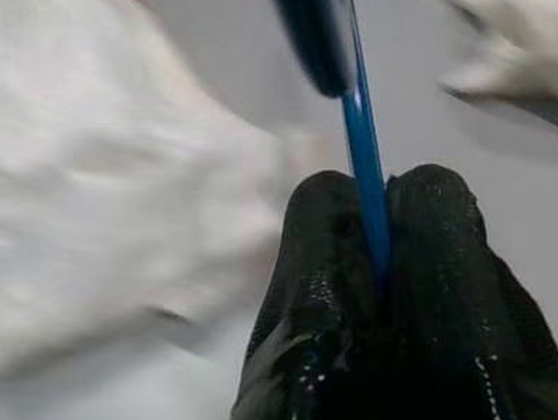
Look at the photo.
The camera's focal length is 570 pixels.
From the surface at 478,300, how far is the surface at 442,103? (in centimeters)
About 22.3 cm.
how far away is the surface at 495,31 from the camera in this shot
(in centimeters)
About 30.7 cm.
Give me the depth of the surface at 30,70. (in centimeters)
About 26.0 cm.
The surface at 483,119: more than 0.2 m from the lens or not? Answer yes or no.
Yes.
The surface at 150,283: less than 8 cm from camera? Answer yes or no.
No.
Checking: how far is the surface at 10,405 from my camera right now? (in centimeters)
About 16.3 cm.
